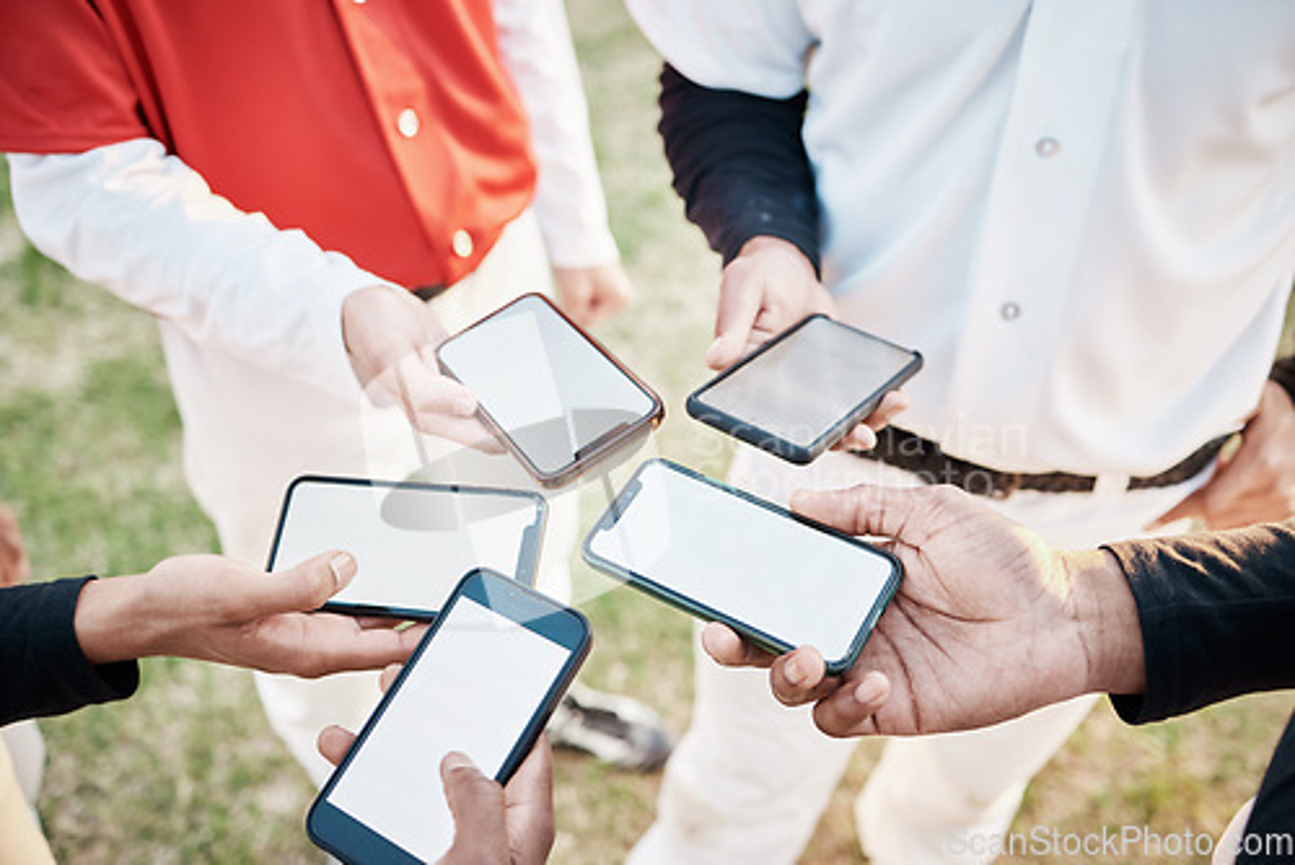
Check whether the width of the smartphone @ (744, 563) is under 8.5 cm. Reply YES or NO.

YES

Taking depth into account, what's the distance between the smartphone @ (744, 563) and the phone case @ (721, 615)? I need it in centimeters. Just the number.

3.1

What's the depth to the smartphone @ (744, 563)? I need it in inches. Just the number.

24.6

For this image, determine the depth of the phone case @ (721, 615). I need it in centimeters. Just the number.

60.9

